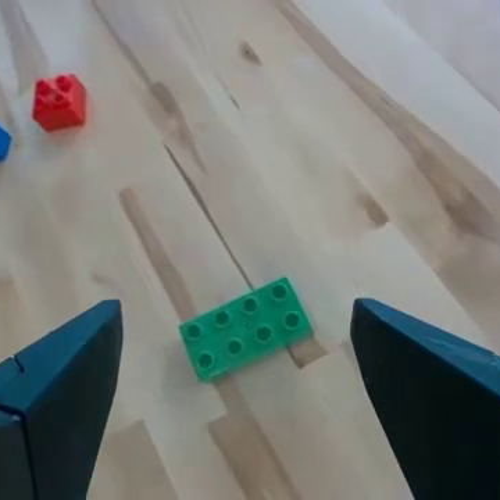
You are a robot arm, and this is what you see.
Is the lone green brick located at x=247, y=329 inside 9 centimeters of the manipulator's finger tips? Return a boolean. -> false
